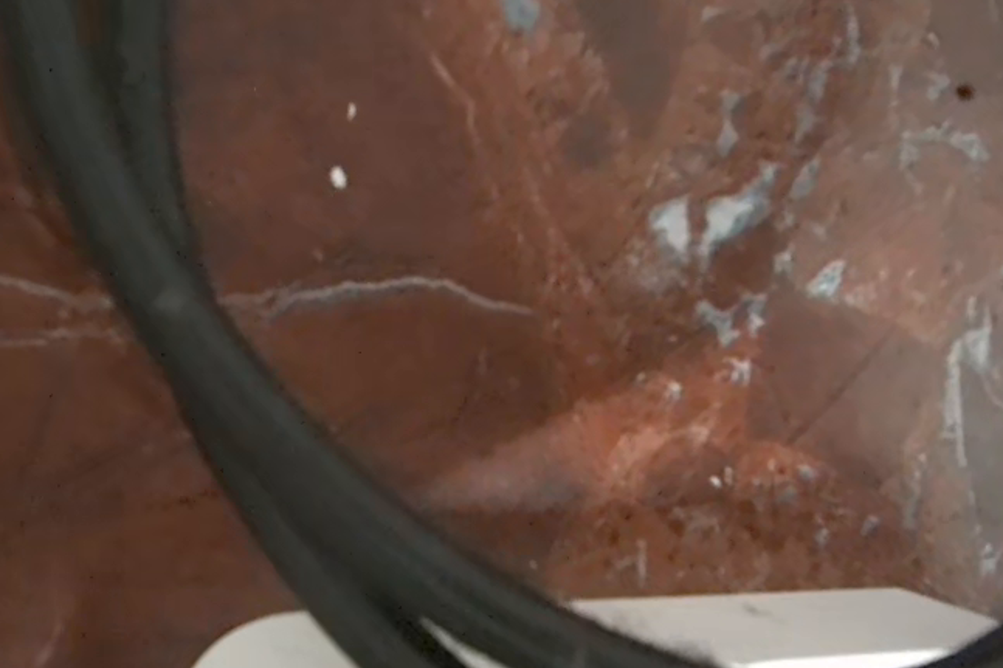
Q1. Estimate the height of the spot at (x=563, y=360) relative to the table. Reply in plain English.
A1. It's 0 mm up.

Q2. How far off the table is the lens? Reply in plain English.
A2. The camera is at 100 mm.

